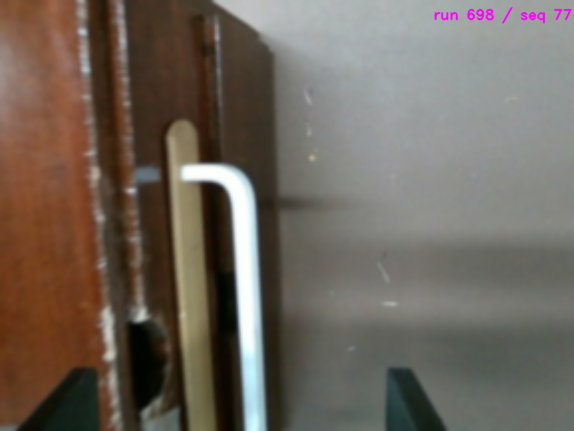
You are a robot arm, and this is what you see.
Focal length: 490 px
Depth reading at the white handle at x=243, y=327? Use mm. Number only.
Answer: 220
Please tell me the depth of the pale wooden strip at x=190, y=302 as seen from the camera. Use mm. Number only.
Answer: 221
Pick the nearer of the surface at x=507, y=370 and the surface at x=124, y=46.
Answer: surface at x=124, y=46
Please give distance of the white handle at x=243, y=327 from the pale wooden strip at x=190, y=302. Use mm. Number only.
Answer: 26
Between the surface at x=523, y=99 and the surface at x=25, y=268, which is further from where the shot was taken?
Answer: surface at x=523, y=99
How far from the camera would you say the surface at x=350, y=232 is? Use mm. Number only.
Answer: 368
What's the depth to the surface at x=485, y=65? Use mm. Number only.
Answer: 327
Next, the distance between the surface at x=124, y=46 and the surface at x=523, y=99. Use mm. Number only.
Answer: 263
